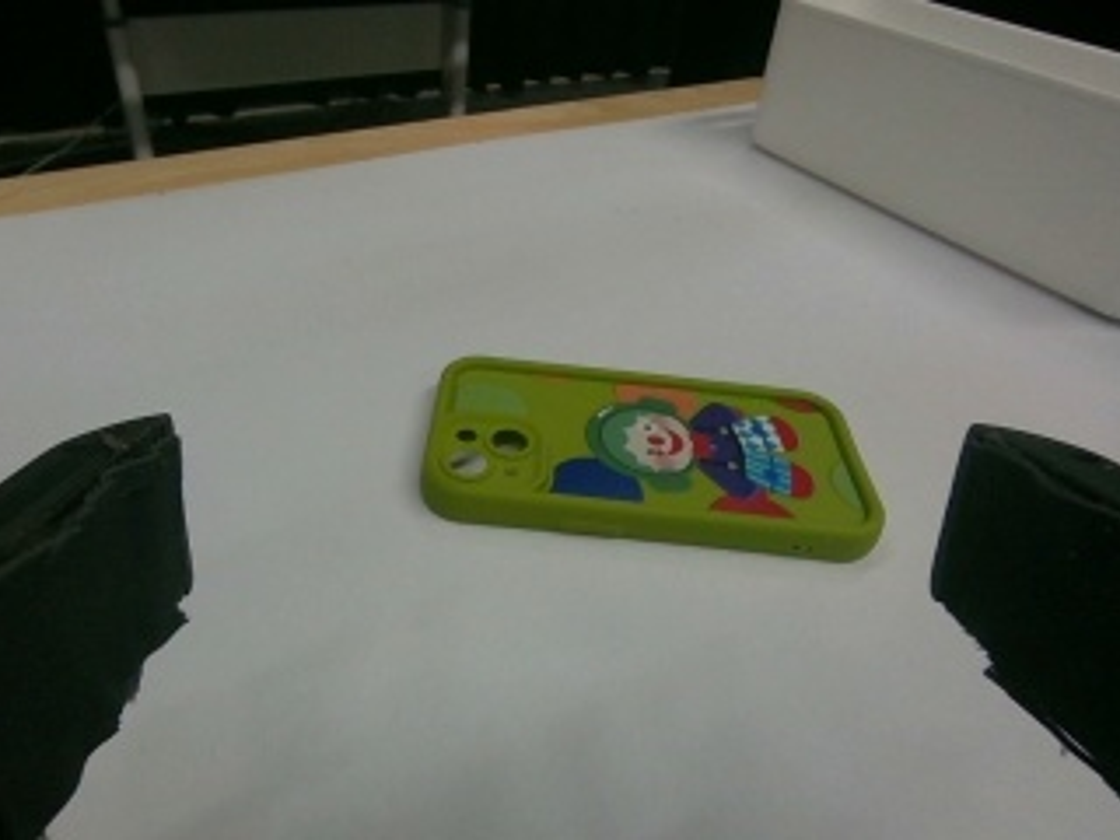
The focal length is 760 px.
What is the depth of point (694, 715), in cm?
20.1
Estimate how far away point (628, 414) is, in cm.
27.5
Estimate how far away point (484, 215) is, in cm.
41.2
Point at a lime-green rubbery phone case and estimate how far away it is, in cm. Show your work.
Location: (579, 449)
Endpoints: (428, 434), (870, 480)
Apparent span = √((870 − 428)² + (480 − 434)²) = 444 px
Actual span ≈ 15.1 cm
Depth = focal length × actual span / apparent span = 760 × 15.1 / 444 = 25.8 cm
